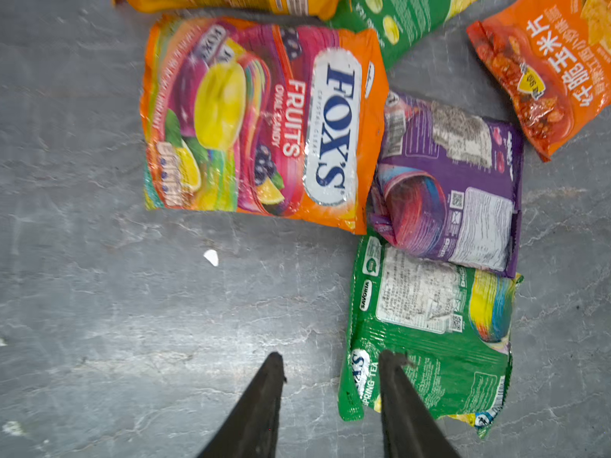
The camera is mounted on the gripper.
Closer to the jaws, the orange chip bag located at column 570, row 59 or is it the purple packet located at column 446, row 189?
Answer:
The purple packet.
Which way is the green packet located at column 433, row 310, left or right of the gripper jaws?
Answer:
Right.
tcp to the green packet located at column 433, row 310 along the approach axis, how far
I need it in millimeters.
Answer:
90 millimetres.
